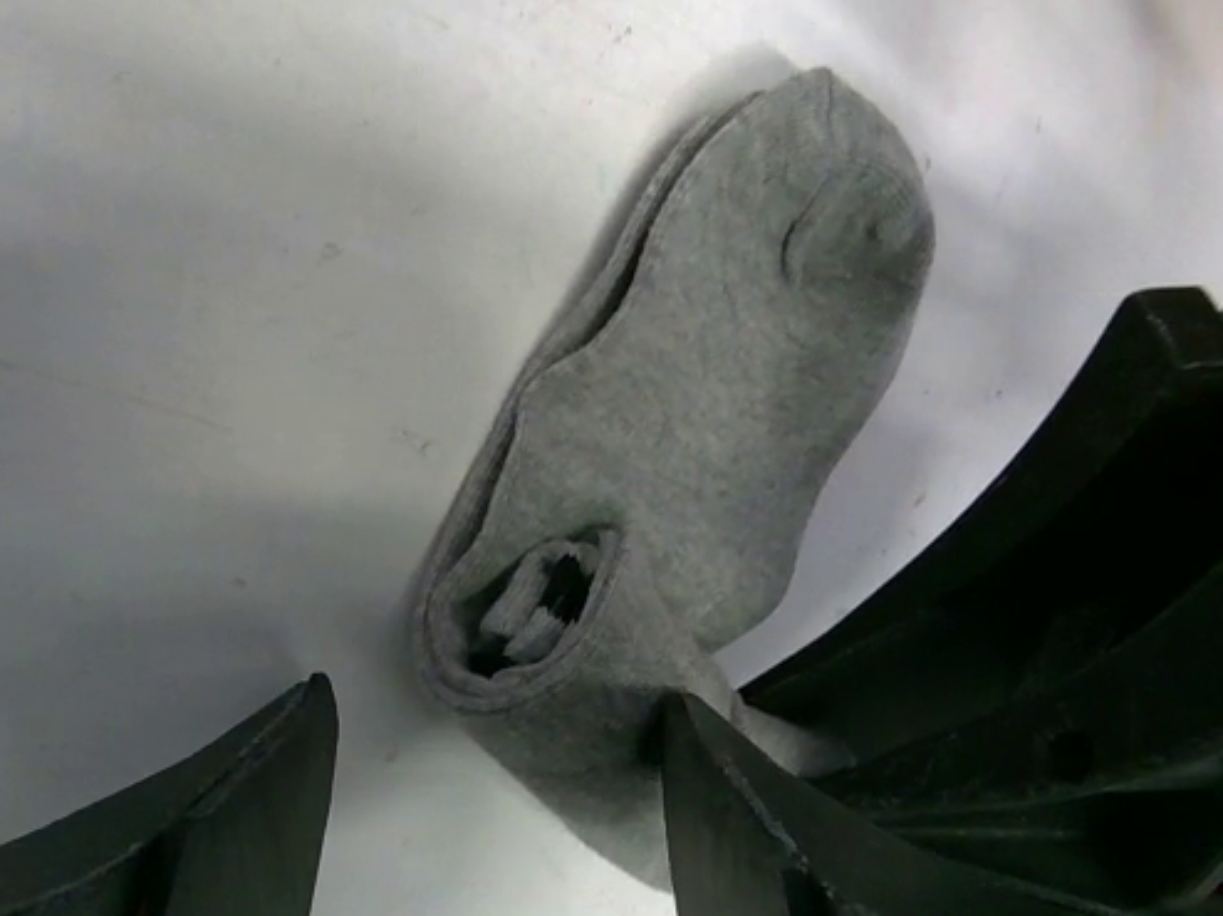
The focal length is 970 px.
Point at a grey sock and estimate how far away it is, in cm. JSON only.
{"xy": [679, 414], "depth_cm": 18.2}
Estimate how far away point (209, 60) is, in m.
0.115
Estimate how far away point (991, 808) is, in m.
0.150
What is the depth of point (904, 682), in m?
0.175
